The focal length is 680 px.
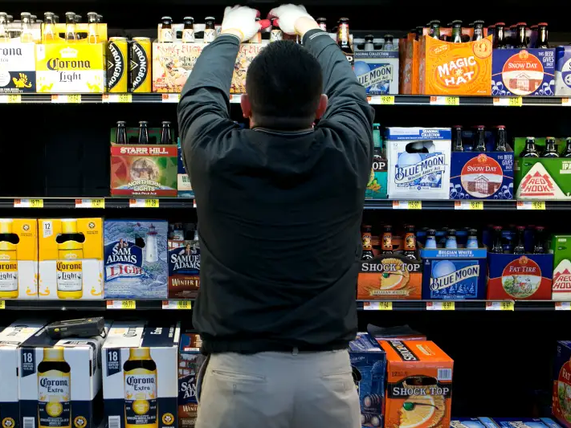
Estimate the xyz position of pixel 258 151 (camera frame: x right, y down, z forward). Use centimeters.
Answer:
(-7, -16, 171)

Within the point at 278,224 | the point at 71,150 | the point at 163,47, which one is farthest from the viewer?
the point at 71,150

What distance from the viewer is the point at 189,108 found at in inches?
73.2

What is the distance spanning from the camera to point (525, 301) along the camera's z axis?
3446 mm

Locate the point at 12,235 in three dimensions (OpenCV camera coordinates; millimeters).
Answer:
(-1418, 113, 3553)

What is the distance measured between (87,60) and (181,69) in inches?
17.6

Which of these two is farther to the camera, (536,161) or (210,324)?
(536,161)

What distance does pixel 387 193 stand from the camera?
338 centimetres

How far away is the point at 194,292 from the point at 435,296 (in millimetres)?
1207

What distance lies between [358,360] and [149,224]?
1.21 metres

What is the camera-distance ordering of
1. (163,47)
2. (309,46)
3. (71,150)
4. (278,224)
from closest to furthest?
(278,224), (309,46), (163,47), (71,150)

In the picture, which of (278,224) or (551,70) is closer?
(278,224)

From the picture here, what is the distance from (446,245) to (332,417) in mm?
1852

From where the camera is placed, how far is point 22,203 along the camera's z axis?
331 centimetres

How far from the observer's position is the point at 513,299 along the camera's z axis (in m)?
3.46

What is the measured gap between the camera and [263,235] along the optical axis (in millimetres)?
1729

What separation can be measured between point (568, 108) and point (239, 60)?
198 cm

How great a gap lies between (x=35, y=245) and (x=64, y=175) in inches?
25.8

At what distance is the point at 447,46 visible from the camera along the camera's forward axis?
3259 mm

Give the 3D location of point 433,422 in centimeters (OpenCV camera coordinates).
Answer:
(70, 99, 325)

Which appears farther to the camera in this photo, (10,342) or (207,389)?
(10,342)

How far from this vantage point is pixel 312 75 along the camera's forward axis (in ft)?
5.68

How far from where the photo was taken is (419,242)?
139 inches
